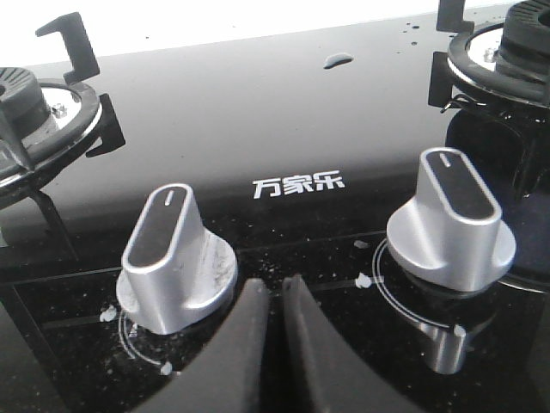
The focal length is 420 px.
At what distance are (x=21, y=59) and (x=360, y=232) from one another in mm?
493

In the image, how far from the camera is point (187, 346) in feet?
0.482

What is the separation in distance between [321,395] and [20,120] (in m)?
0.284

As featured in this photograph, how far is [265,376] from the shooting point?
0.096 metres

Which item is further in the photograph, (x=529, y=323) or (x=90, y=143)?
(x=90, y=143)

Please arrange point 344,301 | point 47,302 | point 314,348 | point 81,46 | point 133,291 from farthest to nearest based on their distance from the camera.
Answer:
point 81,46
point 47,302
point 344,301
point 133,291
point 314,348

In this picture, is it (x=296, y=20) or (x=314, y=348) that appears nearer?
(x=314, y=348)

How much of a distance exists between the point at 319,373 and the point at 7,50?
0.563 metres

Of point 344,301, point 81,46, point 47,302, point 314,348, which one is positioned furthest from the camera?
point 81,46

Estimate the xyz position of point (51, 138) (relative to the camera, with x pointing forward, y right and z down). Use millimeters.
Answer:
(267, -140, -32)

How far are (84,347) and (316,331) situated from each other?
0.108 meters

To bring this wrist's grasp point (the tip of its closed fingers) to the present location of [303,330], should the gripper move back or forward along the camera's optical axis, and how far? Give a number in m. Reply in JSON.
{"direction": "back", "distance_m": 0.034}

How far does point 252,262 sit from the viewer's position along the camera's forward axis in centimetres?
17.6

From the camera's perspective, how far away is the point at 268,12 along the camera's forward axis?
0.517 m

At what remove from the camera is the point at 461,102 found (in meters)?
0.269

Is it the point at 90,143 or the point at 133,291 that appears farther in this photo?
the point at 90,143

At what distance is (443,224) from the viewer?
0.129 metres

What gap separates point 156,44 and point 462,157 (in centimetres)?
46.2

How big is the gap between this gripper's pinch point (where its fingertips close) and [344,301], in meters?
0.044

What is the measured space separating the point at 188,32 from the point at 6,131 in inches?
13.30

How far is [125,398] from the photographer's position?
13.5 centimetres

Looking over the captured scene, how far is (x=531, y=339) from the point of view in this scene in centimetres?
13.4

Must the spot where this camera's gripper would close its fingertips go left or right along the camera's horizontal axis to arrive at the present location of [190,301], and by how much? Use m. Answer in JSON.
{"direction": "left", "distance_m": 0.027}

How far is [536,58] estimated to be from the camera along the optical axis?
0.270 metres

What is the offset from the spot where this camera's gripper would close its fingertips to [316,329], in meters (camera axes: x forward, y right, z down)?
(-0.033, 0.008, -0.006)

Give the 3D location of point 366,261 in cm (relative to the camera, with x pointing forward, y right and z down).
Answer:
(16.8, 3.6, 2.8)

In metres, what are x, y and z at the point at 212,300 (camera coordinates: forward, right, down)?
(0.137, -0.020, 0.036)
